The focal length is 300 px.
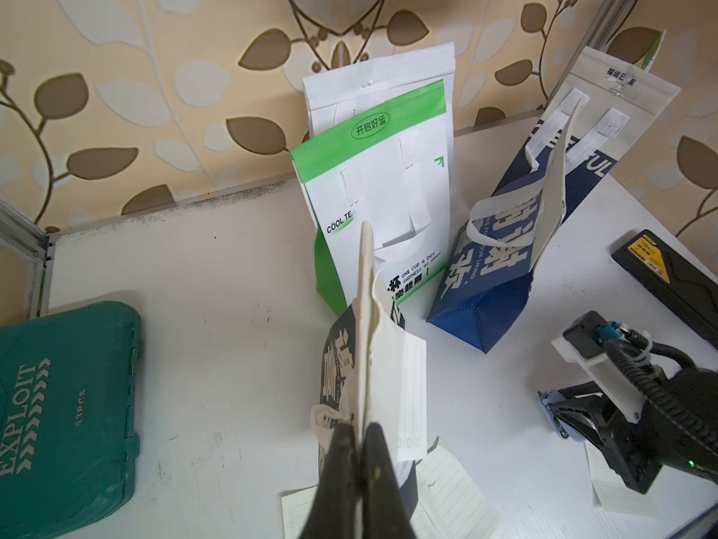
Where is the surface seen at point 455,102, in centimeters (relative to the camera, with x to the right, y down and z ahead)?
(21.8, -35.4, 68.0)

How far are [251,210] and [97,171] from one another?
0.817 ft

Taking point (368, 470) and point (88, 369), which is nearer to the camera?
point (368, 470)

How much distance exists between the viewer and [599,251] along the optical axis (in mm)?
564

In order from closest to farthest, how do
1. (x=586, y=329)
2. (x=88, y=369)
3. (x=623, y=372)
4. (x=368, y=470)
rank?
(x=368, y=470), (x=623, y=372), (x=586, y=329), (x=88, y=369)

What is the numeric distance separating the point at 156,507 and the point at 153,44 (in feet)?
1.816

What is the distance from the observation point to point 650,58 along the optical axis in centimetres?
46.5

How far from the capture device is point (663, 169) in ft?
2.101

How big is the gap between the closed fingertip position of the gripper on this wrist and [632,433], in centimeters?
34.7

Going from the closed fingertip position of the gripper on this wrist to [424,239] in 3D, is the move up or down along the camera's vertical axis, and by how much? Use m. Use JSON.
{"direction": "up", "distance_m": 0.090}

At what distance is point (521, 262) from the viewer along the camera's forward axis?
0.329 meters

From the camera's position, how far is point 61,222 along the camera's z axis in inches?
21.70

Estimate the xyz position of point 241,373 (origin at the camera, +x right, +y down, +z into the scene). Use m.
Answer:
(-0.168, 0.140, 0.433)

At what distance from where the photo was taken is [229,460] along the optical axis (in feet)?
1.253

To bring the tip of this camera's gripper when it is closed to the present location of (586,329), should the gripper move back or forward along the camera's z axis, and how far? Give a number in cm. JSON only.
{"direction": "forward", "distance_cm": 21.4}

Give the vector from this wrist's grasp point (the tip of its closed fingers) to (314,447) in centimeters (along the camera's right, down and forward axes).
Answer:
(-5.8, 16.6, 29.7)

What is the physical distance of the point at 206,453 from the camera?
384 mm

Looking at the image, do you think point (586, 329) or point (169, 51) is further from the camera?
point (169, 51)

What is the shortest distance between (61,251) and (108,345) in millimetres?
257

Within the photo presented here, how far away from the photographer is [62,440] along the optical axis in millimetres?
338

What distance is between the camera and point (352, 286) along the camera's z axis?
378 millimetres

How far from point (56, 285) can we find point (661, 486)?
918 millimetres

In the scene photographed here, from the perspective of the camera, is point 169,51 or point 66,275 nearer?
point 169,51

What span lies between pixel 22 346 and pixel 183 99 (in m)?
0.386

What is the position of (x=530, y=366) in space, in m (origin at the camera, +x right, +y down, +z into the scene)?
(0.259, 0.137, 0.455)

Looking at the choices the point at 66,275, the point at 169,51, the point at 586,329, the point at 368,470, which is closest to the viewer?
the point at 368,470

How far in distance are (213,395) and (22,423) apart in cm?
19.8
